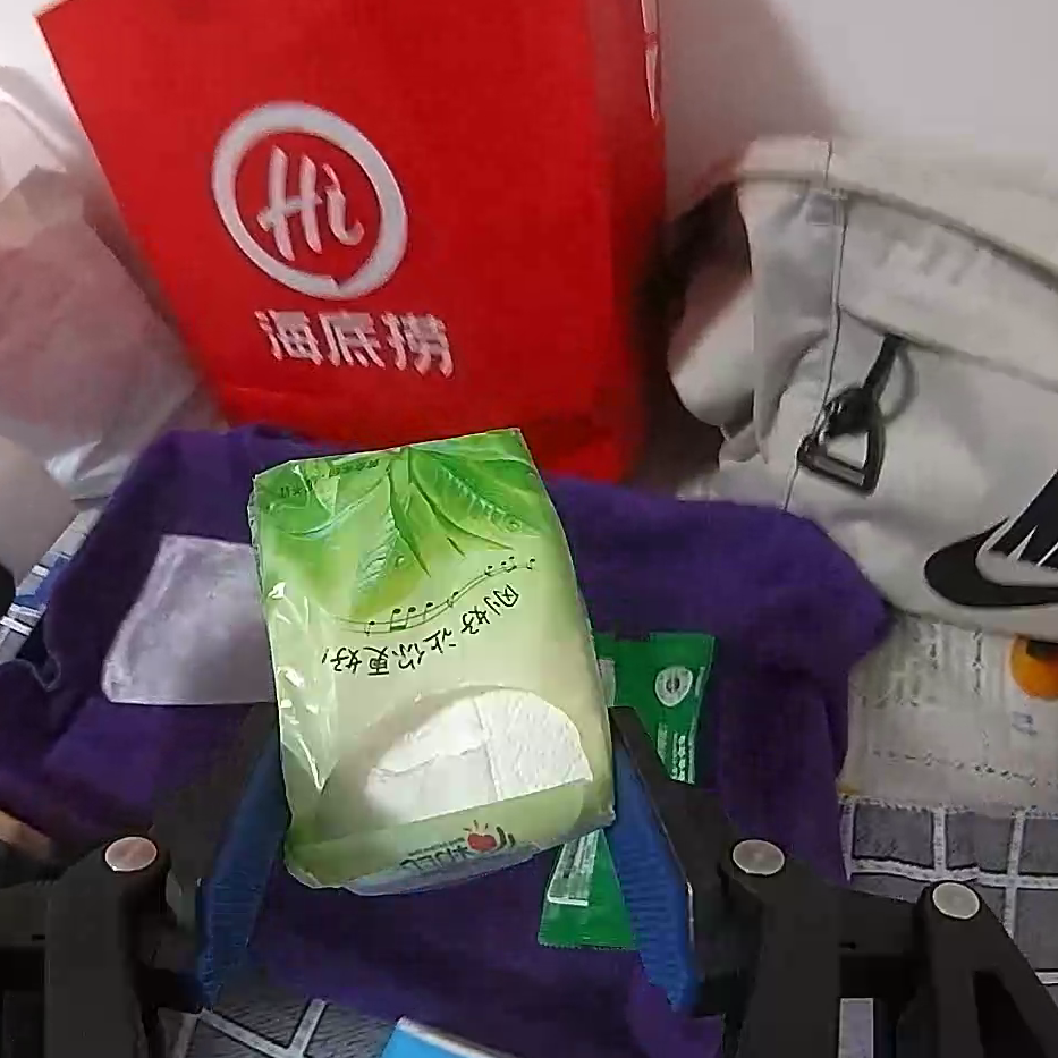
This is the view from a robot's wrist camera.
- Looking at the picture, what's the actual width of the light green tissue pack located at (421,602)? Tell me briefly.
- 52 mm wide.
- How far back from the lens is the purple towel located at (786,608)? Tell me briefly.
- Roughly 242 mm from the viewpoint.
- Which is the more faraway one, the grey Nike bag located at (988,372) or the light green tissue pack located at (421,602)? Answer in a sentence.
- The grey Nike bag is further.
